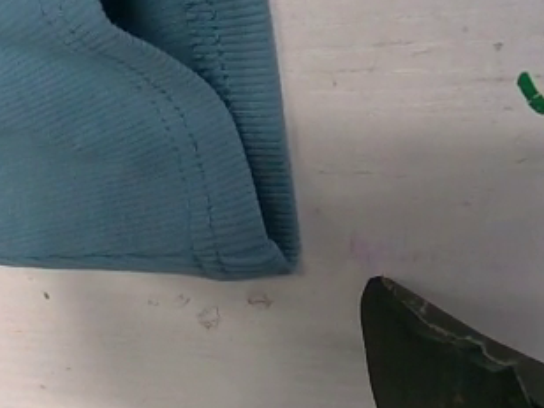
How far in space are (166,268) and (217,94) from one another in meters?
0.049

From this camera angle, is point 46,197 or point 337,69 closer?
point 337,69

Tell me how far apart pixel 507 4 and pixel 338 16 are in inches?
1.14

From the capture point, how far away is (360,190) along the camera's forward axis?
0.472ft

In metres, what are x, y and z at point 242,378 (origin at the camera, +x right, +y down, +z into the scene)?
(-0.008, 0.044, 0.174)

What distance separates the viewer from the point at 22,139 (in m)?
0.164

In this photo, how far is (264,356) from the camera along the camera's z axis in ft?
0.553

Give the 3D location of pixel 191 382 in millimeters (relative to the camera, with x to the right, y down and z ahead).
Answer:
(-21, 47, 180)

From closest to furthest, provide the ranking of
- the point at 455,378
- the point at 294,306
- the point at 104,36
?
1. the point at 455,378
2. the point at 104,36
3. the point at 294,306

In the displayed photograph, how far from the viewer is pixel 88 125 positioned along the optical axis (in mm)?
156

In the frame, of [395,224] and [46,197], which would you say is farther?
[46,197]

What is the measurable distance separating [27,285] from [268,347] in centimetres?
6.9

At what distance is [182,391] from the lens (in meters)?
0.182

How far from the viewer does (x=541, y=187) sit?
0.133 meters

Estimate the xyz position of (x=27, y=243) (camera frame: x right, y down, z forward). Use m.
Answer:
(-0.065, 0.011, 0.177)

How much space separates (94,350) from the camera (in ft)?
0.610

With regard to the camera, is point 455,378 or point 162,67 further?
point 162,67

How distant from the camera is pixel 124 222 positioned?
0.165 m

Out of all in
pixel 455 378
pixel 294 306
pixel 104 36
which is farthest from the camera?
pixel 294 306

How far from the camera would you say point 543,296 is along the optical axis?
0.142 metres

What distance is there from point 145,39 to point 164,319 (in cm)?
7.1

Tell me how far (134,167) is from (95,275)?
0.035 meters

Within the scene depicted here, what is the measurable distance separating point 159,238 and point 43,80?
45 mm
